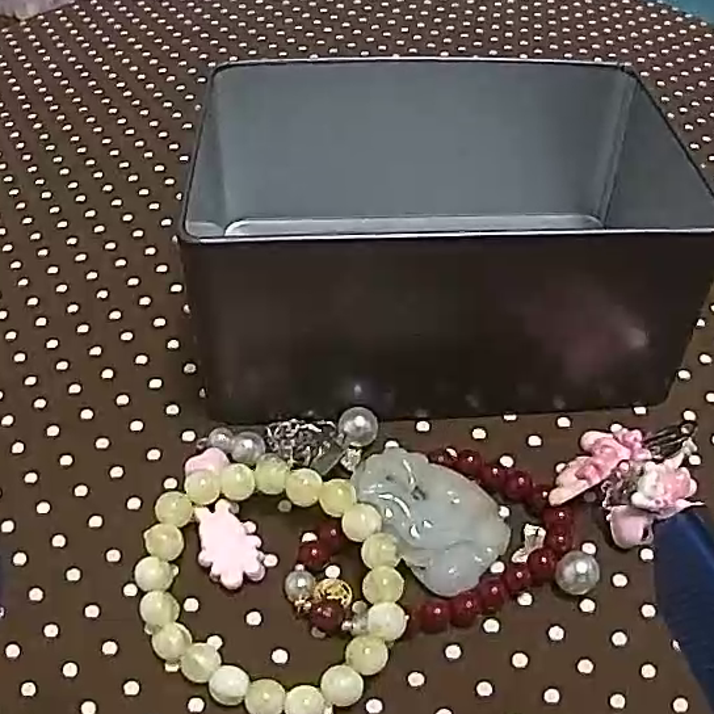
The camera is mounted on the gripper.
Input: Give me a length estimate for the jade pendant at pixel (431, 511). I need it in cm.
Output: 4.3
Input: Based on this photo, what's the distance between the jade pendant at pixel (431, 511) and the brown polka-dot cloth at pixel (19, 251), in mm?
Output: 191
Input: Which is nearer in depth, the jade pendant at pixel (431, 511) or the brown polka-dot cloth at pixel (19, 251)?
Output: jade pendant
